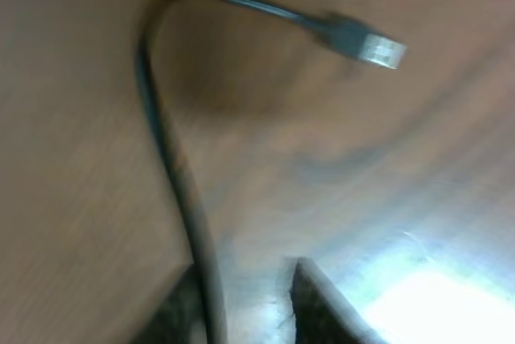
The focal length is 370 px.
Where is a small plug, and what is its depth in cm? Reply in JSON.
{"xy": [348, 36], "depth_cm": 17.6}
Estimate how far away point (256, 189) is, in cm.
19.2
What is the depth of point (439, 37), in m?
0.169
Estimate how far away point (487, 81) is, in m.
0.168
